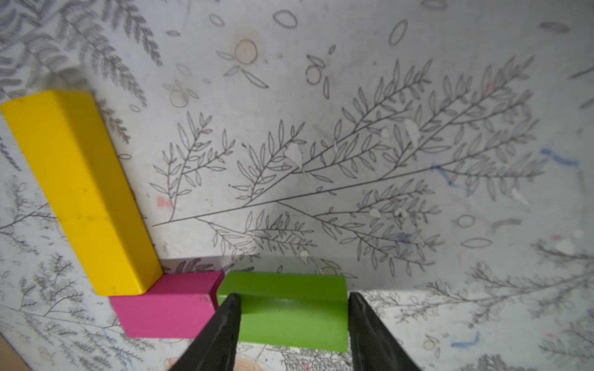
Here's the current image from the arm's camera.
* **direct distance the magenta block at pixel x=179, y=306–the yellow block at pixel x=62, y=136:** 8.5 centimetres
